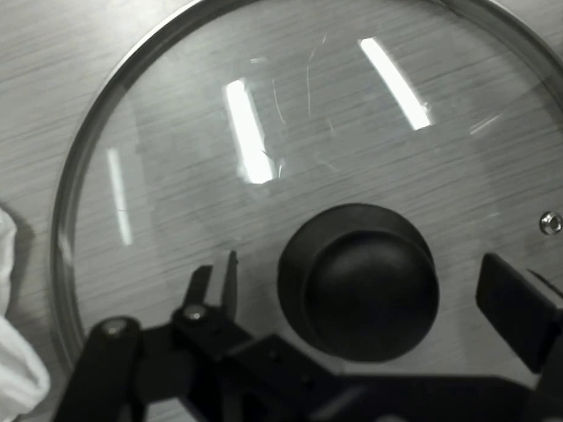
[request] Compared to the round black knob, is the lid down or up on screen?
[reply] up
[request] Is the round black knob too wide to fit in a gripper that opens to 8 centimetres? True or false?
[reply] False.
